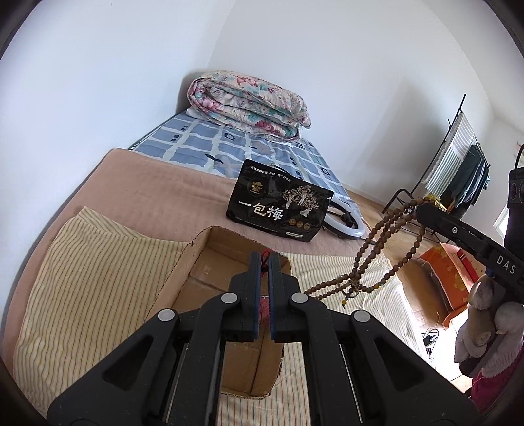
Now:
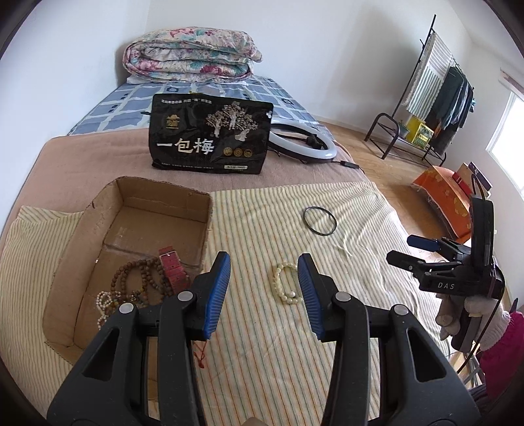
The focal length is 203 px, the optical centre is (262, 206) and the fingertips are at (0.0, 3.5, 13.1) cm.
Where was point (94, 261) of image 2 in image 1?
[179, 289]
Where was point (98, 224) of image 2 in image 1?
[189, 259]
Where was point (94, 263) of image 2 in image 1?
[179, 291]
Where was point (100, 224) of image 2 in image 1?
[190, 260]
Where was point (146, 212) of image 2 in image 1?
[227, 258]
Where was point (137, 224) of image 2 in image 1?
[221, 266]
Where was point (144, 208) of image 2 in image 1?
[226, 254]
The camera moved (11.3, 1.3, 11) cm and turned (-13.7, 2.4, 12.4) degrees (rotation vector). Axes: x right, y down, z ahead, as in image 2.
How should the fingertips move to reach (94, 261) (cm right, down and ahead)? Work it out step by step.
Same point in image 1: (179, 289)
Lens distortion: too large to triangulate
Depth: about 20.1 cm
Right of the camera: about -23.6 cm
Down from the camera: about 7.8 cm
From the fingertips = (right, down, depth) - fingertips = (-23.6, 7.8, 20.1) - (0.0, 3.5, 13.1) = (-23.6, 4.3, 7.0) cm
Between the fingers? no
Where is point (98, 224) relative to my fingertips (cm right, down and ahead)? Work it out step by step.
Same point in image 1: (189, 259)
Lens distortion: too large to triangulate
Depth: about 21.6 cm
Right of the camera: about -23.4 cm
Down from the camera: about 2.6 cm
From the fingertips = (right, down, depth) - fingertips = (-23.4, 2.6, 21.6) - (0.0, 3.5, 13.1) = (-23.4, -0.9, 8.5) cm
Between the fingers? no
